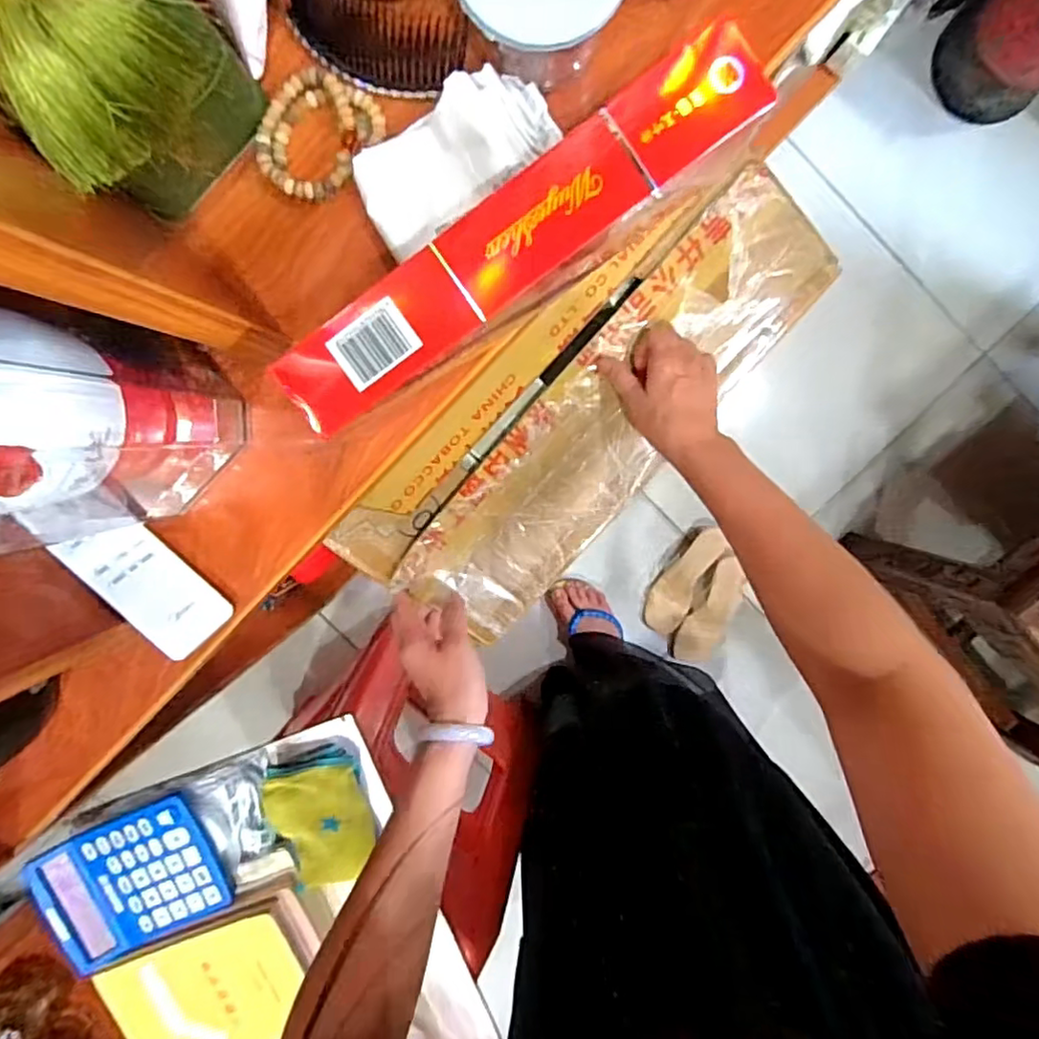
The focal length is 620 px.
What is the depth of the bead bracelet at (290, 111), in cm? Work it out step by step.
Opposite edges: (355, 86), (271, 183)
True size ≈ 8.0 cm
Size in the image = √((355 − 271)² + (183 − 86)²) = 128 px
Depth = focal length × true size ÷ size in the image = 620 × 8.0 ÷ 128 = 38.8 cm
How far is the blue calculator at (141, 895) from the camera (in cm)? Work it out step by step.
Opposite edges: (45, 925), (214, 844)
True size ≈ 17.6 cm
Size in the image = √((214 − 45)² + (925 − 844)²) = 187 px
Depth = focal length × true size ÷ size in the image = 620 × 17.6 ÷ 187 = 58.4 cm
